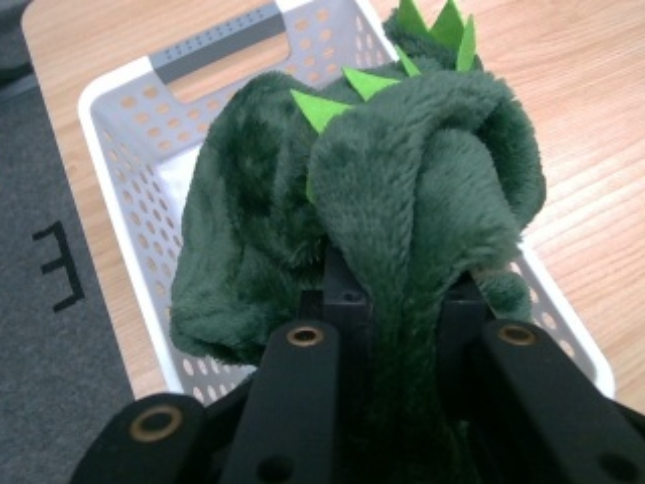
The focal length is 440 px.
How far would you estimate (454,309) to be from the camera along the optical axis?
7.4 centimetres

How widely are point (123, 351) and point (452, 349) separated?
257 millimetres

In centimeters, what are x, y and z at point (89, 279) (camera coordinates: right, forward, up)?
(-49.1, 94.2, -7.9)

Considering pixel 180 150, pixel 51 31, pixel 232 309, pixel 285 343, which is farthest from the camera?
pixel 51 31

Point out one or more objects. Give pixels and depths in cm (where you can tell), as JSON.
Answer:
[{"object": "basket", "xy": [130, 132], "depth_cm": 27.6}, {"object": "green toy", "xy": [418, 170]}]

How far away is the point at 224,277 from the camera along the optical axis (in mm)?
125

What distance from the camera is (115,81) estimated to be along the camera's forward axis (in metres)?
0.249

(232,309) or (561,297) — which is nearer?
(232,309)

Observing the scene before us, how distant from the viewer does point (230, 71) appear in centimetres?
30.4

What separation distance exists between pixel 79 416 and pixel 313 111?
97.9 cm

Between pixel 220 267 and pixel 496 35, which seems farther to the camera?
pixel 496 35

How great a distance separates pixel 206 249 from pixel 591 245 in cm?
24.5

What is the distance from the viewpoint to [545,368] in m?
0.062

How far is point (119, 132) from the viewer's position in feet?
0.886

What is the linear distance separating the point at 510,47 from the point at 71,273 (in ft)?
3.116

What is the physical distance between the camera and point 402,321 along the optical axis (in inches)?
3.06

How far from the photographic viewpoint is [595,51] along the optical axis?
1.003 ft

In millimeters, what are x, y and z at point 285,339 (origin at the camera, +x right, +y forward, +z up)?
(-6, 71, -16)
